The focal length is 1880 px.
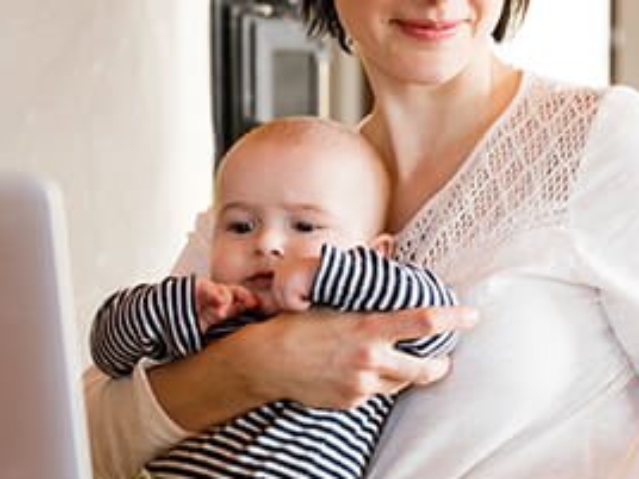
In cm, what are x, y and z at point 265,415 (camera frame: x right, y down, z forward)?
(-4, 14, 151)

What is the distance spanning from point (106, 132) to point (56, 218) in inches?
81.5

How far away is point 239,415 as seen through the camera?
1516mm

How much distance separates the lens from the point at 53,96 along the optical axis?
118 inches

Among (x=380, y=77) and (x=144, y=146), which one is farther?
(x=144, y=146)

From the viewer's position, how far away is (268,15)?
3.30 meters

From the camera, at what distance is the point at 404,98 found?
1.69 meters

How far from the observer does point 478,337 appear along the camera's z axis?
5.03 ft

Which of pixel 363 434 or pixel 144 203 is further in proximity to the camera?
pixel 144 203

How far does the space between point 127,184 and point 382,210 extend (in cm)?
135

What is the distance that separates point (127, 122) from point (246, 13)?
1.19ft

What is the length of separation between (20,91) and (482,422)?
5.49 feet

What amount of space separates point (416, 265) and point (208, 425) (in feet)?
0.76

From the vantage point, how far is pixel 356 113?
6740 millimetres

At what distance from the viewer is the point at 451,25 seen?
63.5 inches

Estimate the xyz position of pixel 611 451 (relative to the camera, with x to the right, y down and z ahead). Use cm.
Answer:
(23, 17, 153)

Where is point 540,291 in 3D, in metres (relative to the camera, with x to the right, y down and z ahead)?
(0.18, 0.04, 1.55)

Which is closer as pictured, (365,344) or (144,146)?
(365,344)

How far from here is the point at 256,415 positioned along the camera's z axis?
152 centimetres

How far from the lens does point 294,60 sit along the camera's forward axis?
11.2ft

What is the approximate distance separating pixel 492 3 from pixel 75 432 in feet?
2.58
